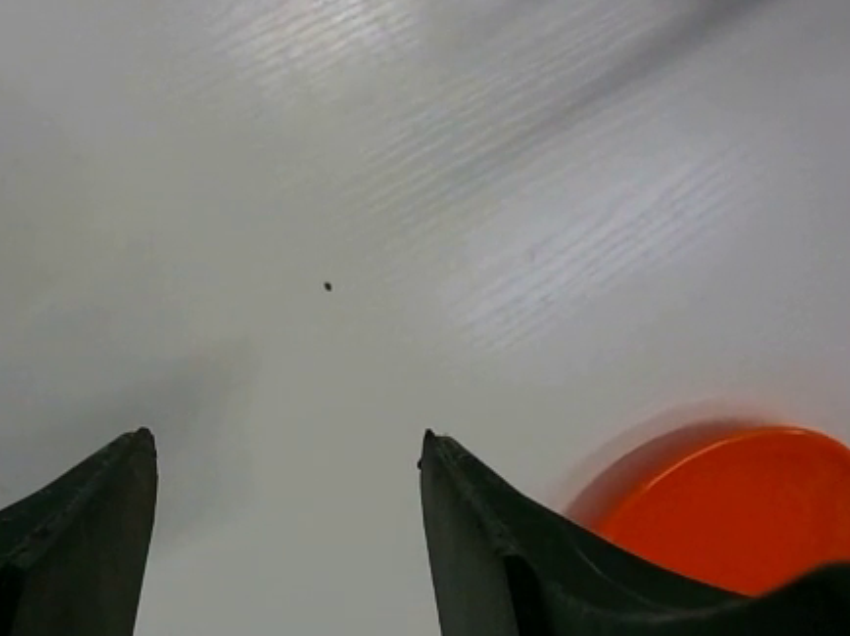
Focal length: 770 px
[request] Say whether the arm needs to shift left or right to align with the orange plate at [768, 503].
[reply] Right.
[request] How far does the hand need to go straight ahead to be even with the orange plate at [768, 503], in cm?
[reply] Approximately 7.0 cm.
